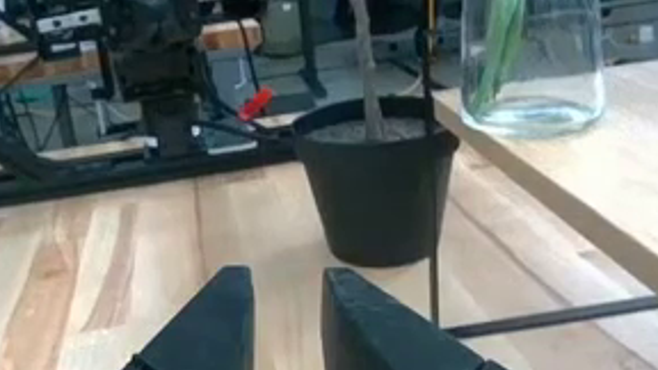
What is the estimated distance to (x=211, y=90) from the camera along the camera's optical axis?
0.77m

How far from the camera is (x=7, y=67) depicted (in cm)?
164.1

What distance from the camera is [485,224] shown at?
592mm

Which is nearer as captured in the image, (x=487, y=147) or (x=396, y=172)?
(x=487, y=147)

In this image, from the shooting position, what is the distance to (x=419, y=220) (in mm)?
514

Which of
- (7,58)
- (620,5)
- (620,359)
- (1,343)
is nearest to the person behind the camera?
(620,359)

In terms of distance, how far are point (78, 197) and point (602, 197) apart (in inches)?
22.95

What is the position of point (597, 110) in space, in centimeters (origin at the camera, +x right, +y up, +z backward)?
(11.0, 3.1, -32.4)

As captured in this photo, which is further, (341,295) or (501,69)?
(501,69)

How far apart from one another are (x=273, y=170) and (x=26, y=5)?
1.16 metres

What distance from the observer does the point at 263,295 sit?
1.674ft

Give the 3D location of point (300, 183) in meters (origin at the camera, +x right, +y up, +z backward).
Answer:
(-0.029, 0.001, -0.712)

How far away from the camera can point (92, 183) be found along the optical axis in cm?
73.6

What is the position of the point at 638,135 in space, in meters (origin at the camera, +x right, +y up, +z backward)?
(0.118, 0.019, -0.303)

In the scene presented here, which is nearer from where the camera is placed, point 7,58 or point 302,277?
point 302,277

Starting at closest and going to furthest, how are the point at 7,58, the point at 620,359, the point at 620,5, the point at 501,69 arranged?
the point at 501,69, the point at 620,359, the point at 7,58, the point at 620,5

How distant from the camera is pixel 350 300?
95 mm

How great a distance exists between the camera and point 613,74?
391 millimetres

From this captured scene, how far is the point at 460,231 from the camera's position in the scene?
58.3 centimetres

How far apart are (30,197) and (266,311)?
35.7 cm

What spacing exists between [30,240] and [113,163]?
146mm

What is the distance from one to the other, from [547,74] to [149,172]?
49.9 centimetres

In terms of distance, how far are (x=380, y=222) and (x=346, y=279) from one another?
1.344ft
